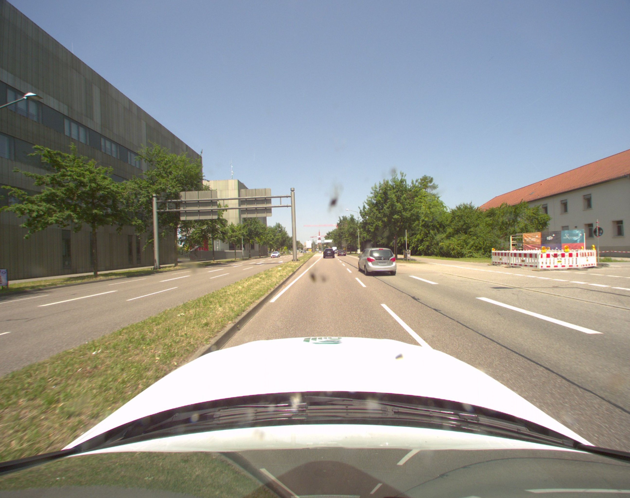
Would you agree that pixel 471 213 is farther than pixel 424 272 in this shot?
Yes

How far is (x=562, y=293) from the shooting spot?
7.54m

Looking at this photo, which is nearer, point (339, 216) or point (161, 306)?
point (161, 306)

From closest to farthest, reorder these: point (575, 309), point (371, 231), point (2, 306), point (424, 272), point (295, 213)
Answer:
1. point (575, 309)
2. point (2, 306)
3. point (424, 272)
4. point (295, 213)
5. point (371, 231)

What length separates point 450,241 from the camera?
2927cm

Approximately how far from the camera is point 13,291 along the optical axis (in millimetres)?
12335

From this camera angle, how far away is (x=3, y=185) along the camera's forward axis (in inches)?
704

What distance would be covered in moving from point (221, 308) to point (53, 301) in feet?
28.6

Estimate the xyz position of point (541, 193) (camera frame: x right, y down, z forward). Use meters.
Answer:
(34.88, -8.42, 36.96)

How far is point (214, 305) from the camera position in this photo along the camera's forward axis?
5.68 meters

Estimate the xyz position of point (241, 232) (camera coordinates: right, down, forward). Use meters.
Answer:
(-16.03, -2.98, 48.51)

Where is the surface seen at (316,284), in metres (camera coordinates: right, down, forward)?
(-0.11, 1.61, 10.30)

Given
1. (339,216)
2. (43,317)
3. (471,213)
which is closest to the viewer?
(43,317)

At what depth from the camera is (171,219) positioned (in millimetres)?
27411

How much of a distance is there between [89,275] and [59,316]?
791 inches

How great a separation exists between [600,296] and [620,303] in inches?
30.9

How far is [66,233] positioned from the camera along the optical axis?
73.5 ft

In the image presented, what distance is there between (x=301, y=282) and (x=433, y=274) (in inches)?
300

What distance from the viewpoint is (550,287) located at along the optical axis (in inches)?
338

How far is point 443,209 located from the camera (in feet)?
128

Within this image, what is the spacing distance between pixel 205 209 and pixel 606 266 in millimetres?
32062

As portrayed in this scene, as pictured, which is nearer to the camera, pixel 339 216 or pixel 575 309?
pixel 575 309

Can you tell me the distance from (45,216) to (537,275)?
2962 cm
